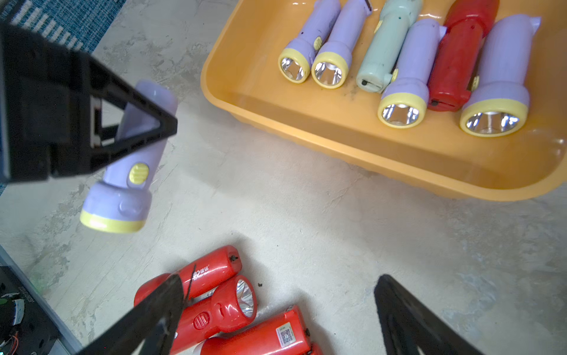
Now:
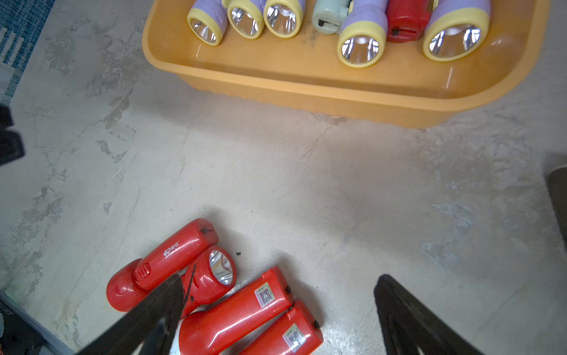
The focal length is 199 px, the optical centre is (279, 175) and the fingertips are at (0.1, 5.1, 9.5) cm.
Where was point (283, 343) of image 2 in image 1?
out of view
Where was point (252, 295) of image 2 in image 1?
[274, 332]
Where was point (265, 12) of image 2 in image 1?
[314, 66]
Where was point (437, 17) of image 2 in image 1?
[476, 100]
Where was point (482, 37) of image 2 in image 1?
[520, 124]
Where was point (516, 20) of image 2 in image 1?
[555, 119]
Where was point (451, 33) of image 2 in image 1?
[488, 114]
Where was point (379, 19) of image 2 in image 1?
[422, 92]
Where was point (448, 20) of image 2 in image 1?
[486, 106]
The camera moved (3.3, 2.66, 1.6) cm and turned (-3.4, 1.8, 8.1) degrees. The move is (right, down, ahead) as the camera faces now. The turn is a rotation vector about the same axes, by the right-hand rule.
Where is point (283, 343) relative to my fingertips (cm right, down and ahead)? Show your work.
Match in image 1: out of view, so can't triangulate
Depth ≈ 17.5 cm
Right of the camera ≈ 0.3 cm
Down from the camera ≈ 13.7 cm
Offset = (right, down, depth) - fingertips = (0.3, 13.7, 17.5) - (0.1, 5.1, 9.5) = (0.2, 8.6, 8.0) cm
Between the fingers? no
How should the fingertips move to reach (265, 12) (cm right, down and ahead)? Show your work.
Match in image 1: (314, 66)
Lens distortion: small, but non-square pixels can throw off triangulation
Depth ≈ 23.1 cm
Right of the camera ≈ -1.6 cm
Down from the camera ≈ -17.6 cm
Offset = (right, down, depth) - fingertips = (-1.6, -17.6, 23.1) - (0.1, 5.1, 9.5) = (-1.7, -22.7, 13.6) cm
Between the fingers? no
